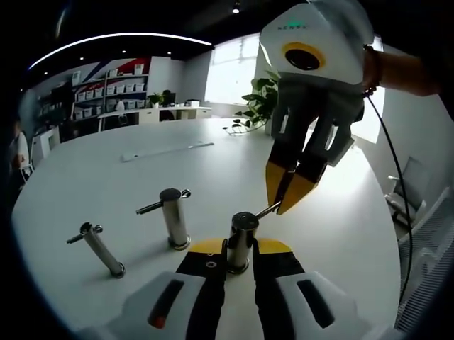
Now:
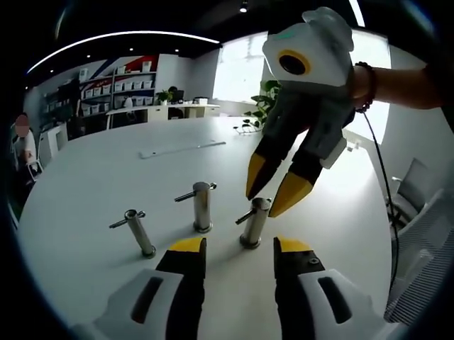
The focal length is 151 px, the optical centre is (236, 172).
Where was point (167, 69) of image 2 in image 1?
[159, 71]
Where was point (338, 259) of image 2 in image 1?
[343, 275]
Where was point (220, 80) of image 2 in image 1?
[212, 82]
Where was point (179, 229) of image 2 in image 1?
[152, 244]
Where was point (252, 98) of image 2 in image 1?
[243, 97]
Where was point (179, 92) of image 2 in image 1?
[171, 95]
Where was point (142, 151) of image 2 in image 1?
[124, 154]
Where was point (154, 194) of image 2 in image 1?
[130, 201]
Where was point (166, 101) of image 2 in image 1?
[157, 104]
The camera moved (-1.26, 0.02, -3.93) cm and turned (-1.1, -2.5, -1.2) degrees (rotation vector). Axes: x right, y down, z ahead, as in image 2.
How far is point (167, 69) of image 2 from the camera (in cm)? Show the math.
In image 1: (159, 71)
Lens distortion: too large to triangulate
Depth by eye ≈ 380.6 cm
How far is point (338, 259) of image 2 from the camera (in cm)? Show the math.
In image 1: (343, 275)
Lens distortion: too large to triangulate
Depth by eye ≈ 14.5 cm
